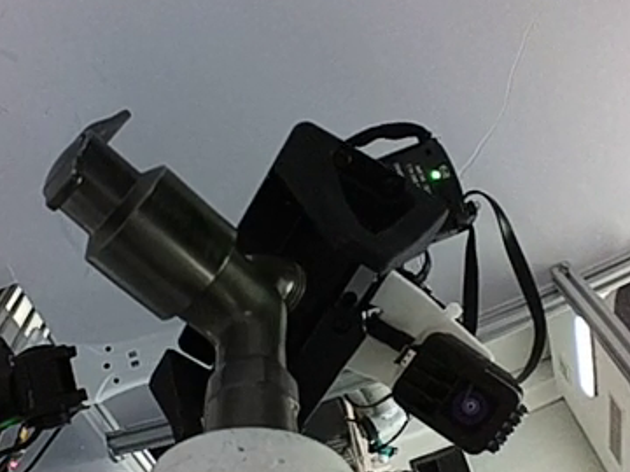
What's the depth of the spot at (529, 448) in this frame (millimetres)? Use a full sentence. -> Along the camera's viewing axis, the spot at (529, 448) is 5337 mm out.
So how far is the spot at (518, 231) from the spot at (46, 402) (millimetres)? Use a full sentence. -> A string stretched from the spot at (518, 231) to the spot at (46, 402) would measure 617 mm.
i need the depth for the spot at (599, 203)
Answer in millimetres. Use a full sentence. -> The distance between the lens and the spot at (599, 203) is 772 mm.
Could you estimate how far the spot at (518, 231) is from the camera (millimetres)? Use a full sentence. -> The depth at the spot at (518, 231) is 777 mm.
